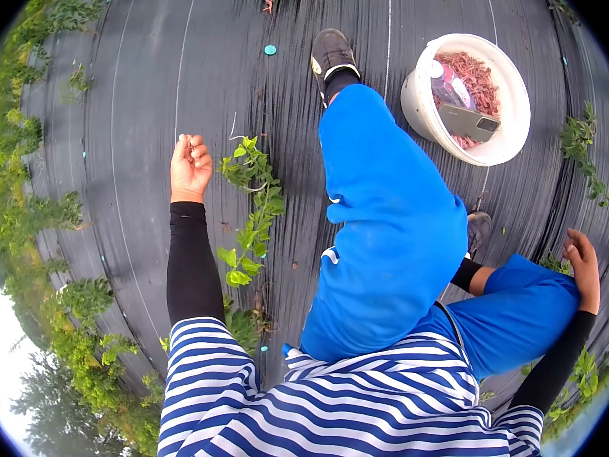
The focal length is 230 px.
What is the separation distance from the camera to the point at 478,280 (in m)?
0.44

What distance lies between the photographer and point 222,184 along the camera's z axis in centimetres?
64.2

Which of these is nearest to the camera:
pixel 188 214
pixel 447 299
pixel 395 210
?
pixel 395 210

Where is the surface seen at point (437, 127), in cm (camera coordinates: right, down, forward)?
(22.2, -16.8, 31.7)

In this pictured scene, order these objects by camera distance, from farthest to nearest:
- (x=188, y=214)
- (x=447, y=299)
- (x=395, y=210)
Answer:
(x=447, y=299), (x=188, y=214), (x=395, y=210)

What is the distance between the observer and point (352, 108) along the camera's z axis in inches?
9.82

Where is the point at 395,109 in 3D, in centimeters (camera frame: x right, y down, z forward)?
(22.8, -29.7, 49.7)

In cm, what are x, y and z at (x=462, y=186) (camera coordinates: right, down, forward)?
(43.5, -11.8, 52.9)

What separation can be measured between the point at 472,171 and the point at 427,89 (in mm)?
344

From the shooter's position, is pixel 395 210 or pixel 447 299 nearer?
pixel 395 210

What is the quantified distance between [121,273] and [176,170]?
1007 millimetres

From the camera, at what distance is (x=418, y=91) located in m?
0.31

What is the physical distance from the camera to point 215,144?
593 millimetres

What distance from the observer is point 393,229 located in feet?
0.54

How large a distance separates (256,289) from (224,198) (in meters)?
0.34

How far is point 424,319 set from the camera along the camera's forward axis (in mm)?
347

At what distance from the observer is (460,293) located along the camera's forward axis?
643mm

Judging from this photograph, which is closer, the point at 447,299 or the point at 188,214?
the point at 188,214

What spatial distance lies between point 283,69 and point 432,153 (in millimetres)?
435

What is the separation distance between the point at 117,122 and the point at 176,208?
25.88 inches

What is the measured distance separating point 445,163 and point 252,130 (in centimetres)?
51.6

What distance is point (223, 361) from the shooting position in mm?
237
